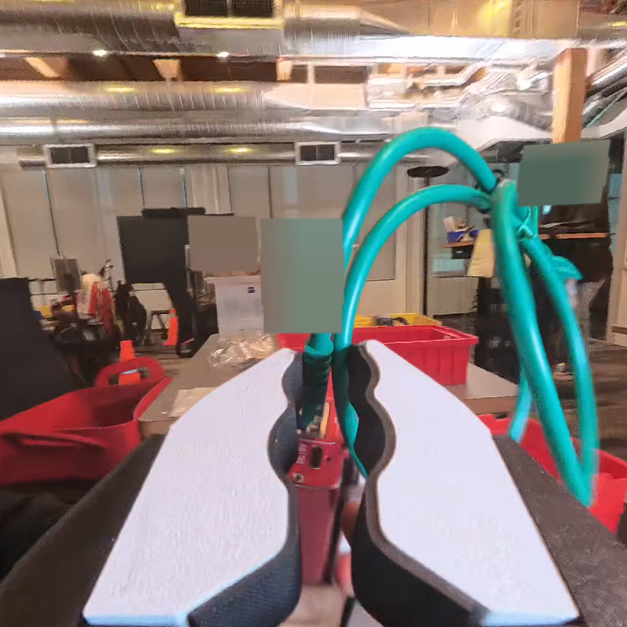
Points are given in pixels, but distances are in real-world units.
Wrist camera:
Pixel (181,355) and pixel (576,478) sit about 414.4 centimetres from each other.
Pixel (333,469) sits 15.3 centimetres from the camera.
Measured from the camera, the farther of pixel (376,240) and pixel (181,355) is pixel (181,355).
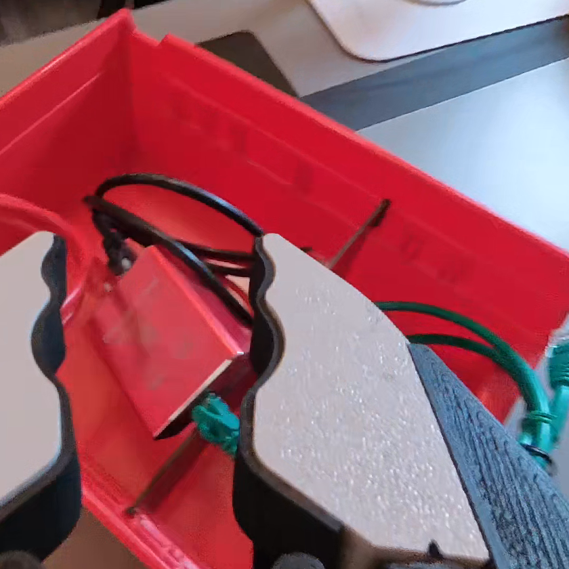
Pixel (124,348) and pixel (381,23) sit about 38.8 centimetres from each other.
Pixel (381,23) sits 49.1 centimetres from the camera.
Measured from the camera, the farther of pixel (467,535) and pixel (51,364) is pixel (51,364).
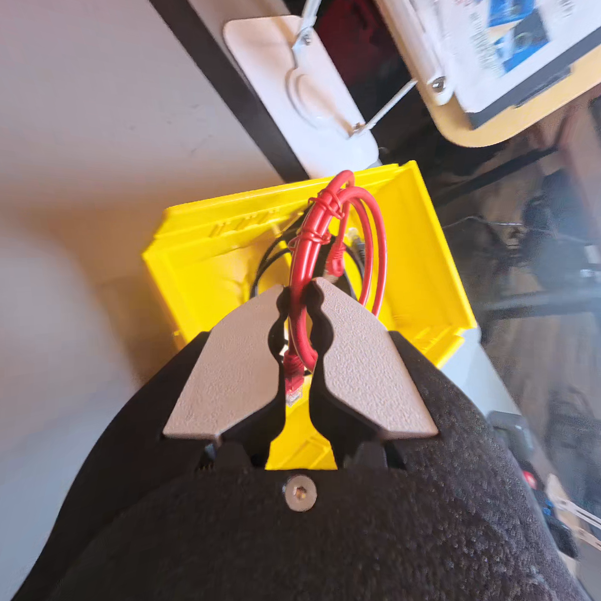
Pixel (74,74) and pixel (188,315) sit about 23.3 centimetres from each other.
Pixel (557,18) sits 20.9 centimetres from the camera.
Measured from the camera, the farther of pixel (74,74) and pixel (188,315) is pixel (74,74).
